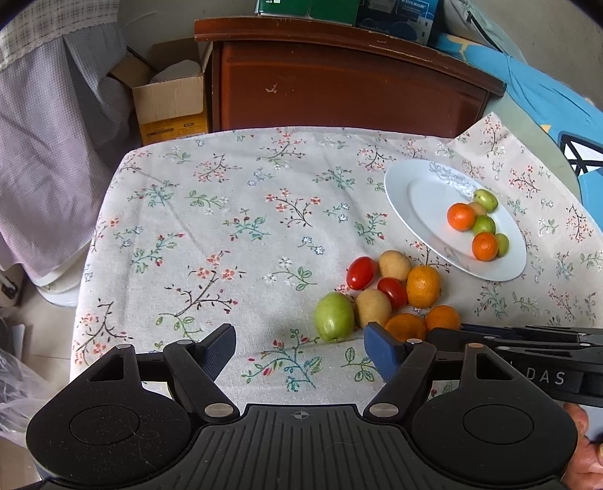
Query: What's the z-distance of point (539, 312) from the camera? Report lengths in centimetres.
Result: 22.7 cm
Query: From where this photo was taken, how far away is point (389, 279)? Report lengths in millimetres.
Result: 214 mm
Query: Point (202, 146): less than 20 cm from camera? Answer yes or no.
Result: No
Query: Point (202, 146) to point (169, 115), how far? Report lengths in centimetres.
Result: 16.2 cm
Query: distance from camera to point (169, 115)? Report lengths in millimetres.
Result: 394 mm
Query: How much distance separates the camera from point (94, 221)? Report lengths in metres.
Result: 0.398 m
